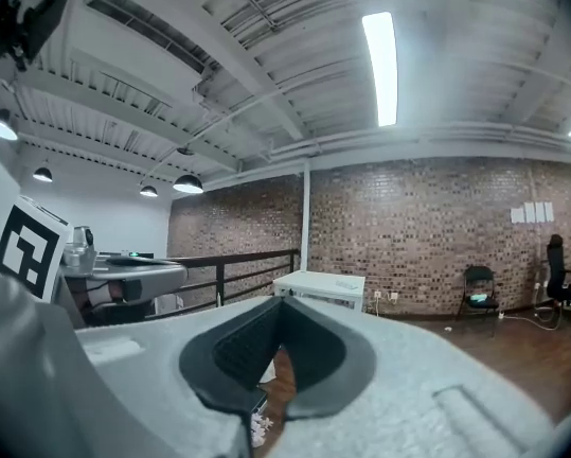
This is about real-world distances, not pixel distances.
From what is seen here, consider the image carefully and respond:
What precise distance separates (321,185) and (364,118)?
4.151 feet

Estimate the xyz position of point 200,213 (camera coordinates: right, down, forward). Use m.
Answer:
(-2.416, -0.411, 4.251)

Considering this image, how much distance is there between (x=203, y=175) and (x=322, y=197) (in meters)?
3.833

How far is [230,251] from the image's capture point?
3.519 meters

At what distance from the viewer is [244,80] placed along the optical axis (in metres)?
1.188

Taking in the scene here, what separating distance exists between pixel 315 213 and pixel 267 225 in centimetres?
96.8

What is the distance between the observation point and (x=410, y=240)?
6.235ft

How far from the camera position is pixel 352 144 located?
209.9 cm

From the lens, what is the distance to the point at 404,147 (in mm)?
1953

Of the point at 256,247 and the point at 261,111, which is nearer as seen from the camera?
the point at 261,111

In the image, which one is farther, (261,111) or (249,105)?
(261,111)

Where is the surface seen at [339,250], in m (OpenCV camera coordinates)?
(0.819, 0.336, 2.386)

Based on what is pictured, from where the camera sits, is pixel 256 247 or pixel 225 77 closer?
pixel 225 77

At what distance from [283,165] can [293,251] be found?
1.539 metres

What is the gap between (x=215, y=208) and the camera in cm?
391.7

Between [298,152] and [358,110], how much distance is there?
3.662 ft

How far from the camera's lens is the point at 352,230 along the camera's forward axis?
7.592 ft

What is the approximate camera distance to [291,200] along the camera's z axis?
2847 mm

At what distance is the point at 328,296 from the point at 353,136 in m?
2.108

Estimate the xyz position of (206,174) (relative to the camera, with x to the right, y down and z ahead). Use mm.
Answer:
(-2425, -1636, 4416)

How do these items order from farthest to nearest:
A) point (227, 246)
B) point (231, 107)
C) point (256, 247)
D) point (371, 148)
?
point (227, 246), point (256, 247), point (371, 148), point (231, 107)

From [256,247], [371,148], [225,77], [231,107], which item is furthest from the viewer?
[256,247]

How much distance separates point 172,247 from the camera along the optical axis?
16.615 ft
